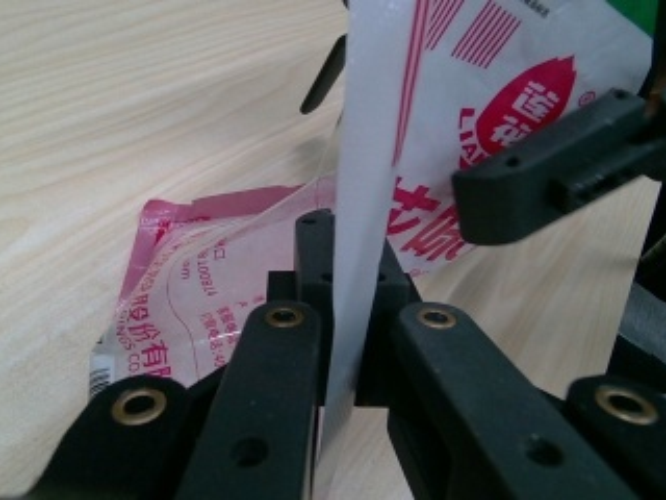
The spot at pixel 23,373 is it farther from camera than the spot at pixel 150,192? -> no
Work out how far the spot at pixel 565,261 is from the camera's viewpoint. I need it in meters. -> 0.298
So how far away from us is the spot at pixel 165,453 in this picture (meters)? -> 0.051
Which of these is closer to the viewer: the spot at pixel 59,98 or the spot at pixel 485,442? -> spot at pixel 485,442
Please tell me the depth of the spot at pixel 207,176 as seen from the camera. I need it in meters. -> 0.225
